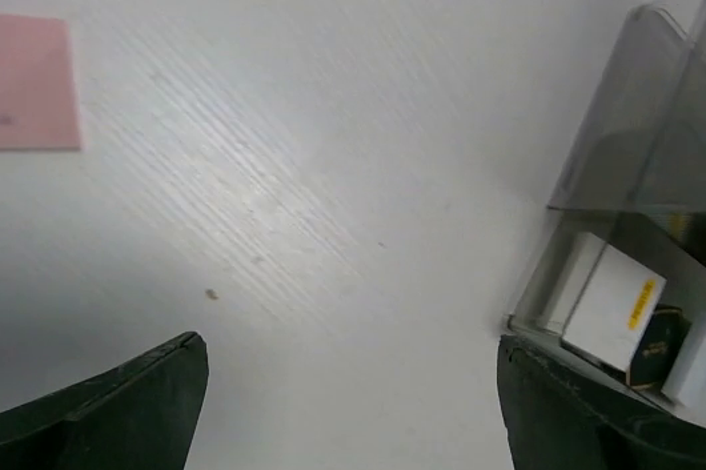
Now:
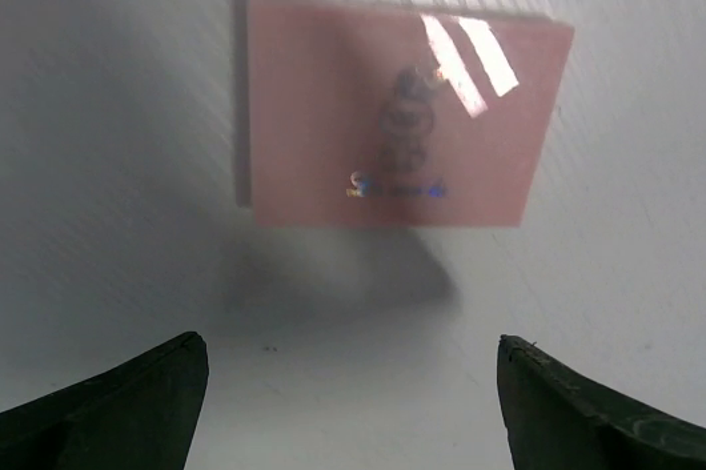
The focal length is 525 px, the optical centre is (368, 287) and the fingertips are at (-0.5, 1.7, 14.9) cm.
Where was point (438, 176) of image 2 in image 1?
[2, 110]
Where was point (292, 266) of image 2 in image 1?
out of view
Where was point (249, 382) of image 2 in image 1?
out of view
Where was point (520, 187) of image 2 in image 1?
[68, 117]
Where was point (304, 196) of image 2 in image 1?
out of view
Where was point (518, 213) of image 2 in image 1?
[77, 138]
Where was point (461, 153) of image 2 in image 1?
[14, 95]
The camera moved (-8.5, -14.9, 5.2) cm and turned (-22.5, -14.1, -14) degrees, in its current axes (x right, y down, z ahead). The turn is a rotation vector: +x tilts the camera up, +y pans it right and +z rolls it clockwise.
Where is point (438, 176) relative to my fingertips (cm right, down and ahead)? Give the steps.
Match in image 1: (2, 110)
Lens distortion: small
With the camera's turn undone = (2, 110) rotated by (22.5, 14.1, 14) degrees = (184, -210)
Parallax in y = -210 - 176 = -386 px
Pixels from centre = -210 - 287 = -497 px
Depth = (focal length × move down - pixels from centre × move ahead) / parallax = (525 × (-14.9) - (-497) × 5.2) / (-386) = (-7822.5 - (-2584.4)) / (-386) = -5238.1 / (-386) = 13.6 cm
Right of the camera = (x - centre x) × depth / focal length = (438 - 368) × 13.6 / 525 = 1.8 cm
Down from the camera = (y - centre y) × depth / focal length = (176 - 287) × 13.6 / 525 = -2.9 cm
From the fingertips = (right, down, depth) - fingertips = (1.8, -2.9, 13.6) - (-0.5, 1.7, 14.9) = (2.3, -4.6, -1.3) cm
Between the fingers? no
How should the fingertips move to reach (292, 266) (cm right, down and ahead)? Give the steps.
Match in image 1: out of view, so can't triangulate
Depth by eye ≈ 15.2 cm
Right of the camera = (x - centre x) × depth / focal length = (292 - 368) × 15.2 / 525 = -2.2 cm
Down from the camera = (y - centre y) × depth / focal length = (266 - 287) × 15.2 / 525 = -0.6 cm
From the fingertips = (right, down, depth) - fingertips = (-2.2, -0.6, 15.2) - (-0.5, 1.7, 14.9) = (-1.7, -2.3, 0.3) cm
Between the fingers? no
